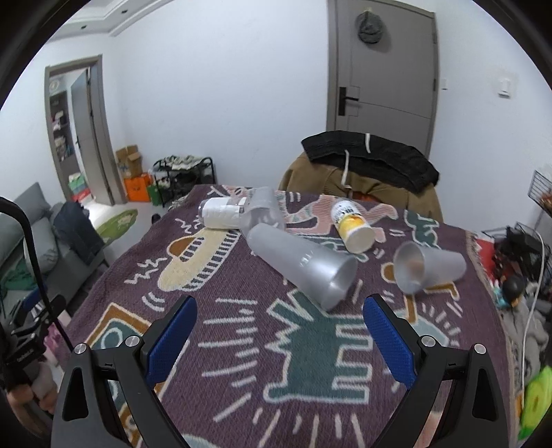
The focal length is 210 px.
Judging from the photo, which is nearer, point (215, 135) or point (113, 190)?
point (215, 135)

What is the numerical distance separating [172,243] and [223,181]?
1.727 m

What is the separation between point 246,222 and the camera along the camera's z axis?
39.6cm

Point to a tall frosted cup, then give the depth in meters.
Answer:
[304, 267], 0.297 meters

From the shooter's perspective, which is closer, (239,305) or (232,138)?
(239,305)

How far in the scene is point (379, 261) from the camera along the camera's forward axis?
382mm

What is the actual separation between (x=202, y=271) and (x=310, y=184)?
0.489m

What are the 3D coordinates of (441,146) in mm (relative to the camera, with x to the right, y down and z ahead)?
(1203, -669, 1125)

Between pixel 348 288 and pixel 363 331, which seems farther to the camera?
pixel 348 288

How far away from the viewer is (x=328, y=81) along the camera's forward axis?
1.259m

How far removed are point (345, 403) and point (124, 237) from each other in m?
2.221

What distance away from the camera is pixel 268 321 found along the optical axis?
0.290 metres

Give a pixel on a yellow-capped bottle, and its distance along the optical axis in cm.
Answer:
[352, 224], 38.2 cm

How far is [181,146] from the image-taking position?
1.868m

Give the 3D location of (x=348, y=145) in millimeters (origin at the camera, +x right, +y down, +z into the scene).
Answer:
(241, -317, 661)

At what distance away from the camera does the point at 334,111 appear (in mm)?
1400

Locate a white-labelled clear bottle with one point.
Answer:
[223,214]

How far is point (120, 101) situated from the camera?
1604 millimetres

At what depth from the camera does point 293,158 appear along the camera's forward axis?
1.733 metres

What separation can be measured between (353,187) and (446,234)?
36.3cm

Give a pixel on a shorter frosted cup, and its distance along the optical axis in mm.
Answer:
(428, 267), 266 mm
